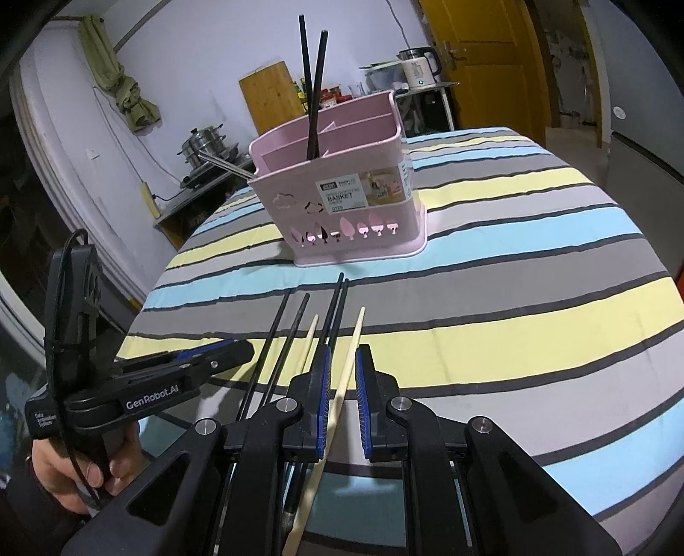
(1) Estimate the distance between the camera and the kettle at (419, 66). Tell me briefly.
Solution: About 92 cm.
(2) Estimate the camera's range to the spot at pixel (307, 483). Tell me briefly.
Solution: About 13 cm.
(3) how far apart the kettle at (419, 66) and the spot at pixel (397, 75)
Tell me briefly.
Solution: Looks like 23 cm.
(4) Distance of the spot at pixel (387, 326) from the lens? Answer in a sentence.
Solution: I'd estimate 19 cm.
